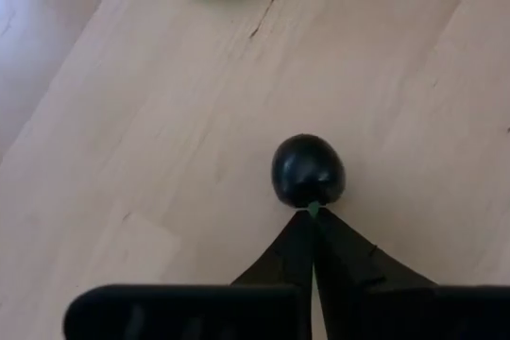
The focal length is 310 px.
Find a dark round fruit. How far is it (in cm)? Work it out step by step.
Pixel: (308, 170)
Edges: (282, 143), (329, 203)
Size in the image = sqrt((329 - 282)^2 + (203 - 143)^2) = 76 px
Real size: about 2.4 cm
Distance from the camera = focal length * real size / size in the image = 310 * 2.4 / 76 = 9.8 cm
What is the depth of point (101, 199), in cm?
12.3
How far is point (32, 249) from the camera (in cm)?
12.4
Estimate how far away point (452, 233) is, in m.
0.10
